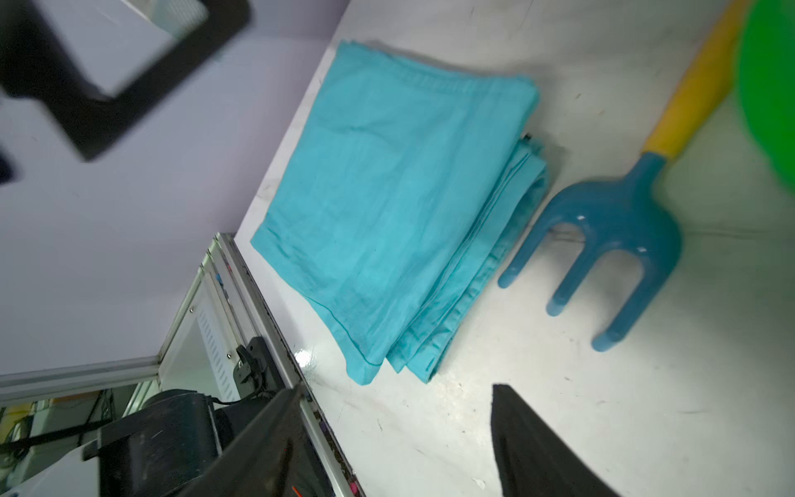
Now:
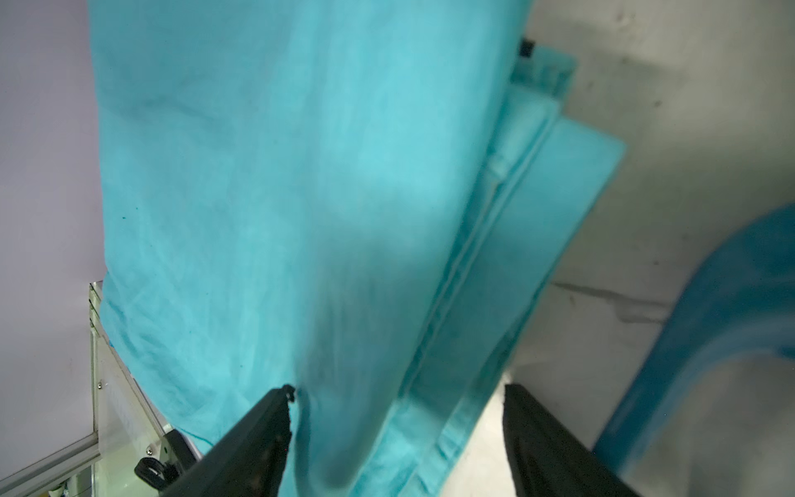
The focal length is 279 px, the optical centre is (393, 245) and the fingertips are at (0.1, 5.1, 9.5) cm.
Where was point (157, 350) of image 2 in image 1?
[301, 255]
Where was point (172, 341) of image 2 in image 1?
[314, 250]
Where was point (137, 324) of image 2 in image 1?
[292, 240]
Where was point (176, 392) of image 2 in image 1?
[310, 278]
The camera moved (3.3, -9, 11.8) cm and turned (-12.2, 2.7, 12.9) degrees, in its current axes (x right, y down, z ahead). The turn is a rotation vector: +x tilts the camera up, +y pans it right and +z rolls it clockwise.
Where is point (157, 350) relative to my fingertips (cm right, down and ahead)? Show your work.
In image 1: (301, 255)
Lens distortion: small
Without the rotation = (301, 255) rotated by (12.2, -2.7, -12.9) degrees = (283, 218)
Disparity in y = 218 − 350 = -132 px
Pixels from centre = 218 − 245 = -27 px
Depth = (focal length × move down − pixels from centre × move ahead) / disparity = (279 × (-9) − (-27) × 11.8) / (-132) = (-2511 − (-318.6)) / (-132) = -2192.4 / (-132) = 16.6 cm
Right of the camera ≈ -14.0 cm
Down from the camera ≈ 5.8 cm
From the fingertips = (right, down, depth) − fingertips = (-14.0, 5.8, 16.6) − (0.1, 5.1, 9.5) = (-14.1, 0.7, 7.1) cm
Between the fingers? no
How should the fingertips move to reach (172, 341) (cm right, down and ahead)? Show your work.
In image 1: (314, 250)
Lens distortion: small
Without the rotation = (314, 250) rotated by (12.2, -2.7, -12.9) degrees = (295, 210)
Disparity in y = 210 − 341 = -131 px
Pixels from centre = 210 − 245 = -35 px
Depth = (focal length × move down − pixels from centre × move ahead) / disparity = (279 × (-9) − (-35) × 11.8) / (-131) = (-2511 − (-413)) / (-131) = -2098 / (-131) = 16.0 cm
Right of the camera ≈ -12.7 cm
Down from the camera ≈ 5.1 cm
From the fingertips = (right, down, depth) − fingertips = (-12.7, 5.1, 16.0) − (0.1, 5.1, 9.5) = (-12.8, 0.0, 6.5) cm
Between the fingers? no
